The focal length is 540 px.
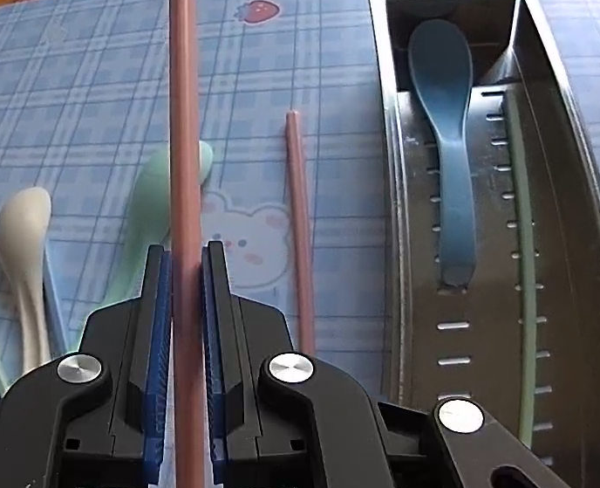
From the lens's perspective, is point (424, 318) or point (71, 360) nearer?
point (71, 360)

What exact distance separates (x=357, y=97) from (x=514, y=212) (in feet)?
0.360

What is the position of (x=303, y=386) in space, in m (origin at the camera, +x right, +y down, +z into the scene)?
(0.001, 0.022, 0.080)

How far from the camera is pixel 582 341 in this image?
0.213 metres

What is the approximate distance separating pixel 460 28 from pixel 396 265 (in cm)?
16.0

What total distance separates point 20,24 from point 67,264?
0.798 ft

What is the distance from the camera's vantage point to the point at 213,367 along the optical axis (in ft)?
0.282

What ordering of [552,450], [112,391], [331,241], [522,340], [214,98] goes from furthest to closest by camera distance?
[214,98], [331,241], [522,340], [552,450], [112,391]

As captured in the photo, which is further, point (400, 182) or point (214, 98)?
point (214, 98)

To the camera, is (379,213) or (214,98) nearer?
(379,213)

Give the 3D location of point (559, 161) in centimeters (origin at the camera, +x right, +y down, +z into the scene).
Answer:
(12.9, -3.4, 24.2)

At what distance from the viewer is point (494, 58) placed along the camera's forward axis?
29.2cm

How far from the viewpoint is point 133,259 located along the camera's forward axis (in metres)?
0.259

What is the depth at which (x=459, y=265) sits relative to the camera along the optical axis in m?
0.233

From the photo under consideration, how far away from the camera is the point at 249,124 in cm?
29.6

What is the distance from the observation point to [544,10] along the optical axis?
1.006 ft

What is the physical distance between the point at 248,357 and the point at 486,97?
24.5 cm

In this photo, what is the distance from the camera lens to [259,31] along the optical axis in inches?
12.99

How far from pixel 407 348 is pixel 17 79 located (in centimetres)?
32.9

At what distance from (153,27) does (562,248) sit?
0.297m

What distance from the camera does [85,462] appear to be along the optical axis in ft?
0.217

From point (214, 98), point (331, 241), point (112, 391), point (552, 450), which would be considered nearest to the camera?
point (112, 391)

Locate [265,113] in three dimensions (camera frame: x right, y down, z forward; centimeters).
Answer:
(-1.9, -7.3, 29.8)
